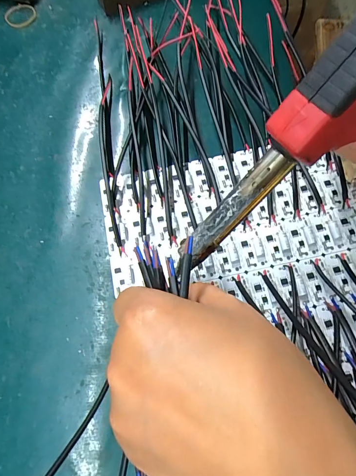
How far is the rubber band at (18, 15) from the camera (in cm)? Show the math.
Edges: (4, 16), (37, 16)
Physical size ≈ 3.6 cm
Size in the image = 37 - 4 = 33 px
Focal length ≈ 300 px
Depth = focal length * physical size / size in the image = 300 * 3.6 / 33 = 32.7 cm
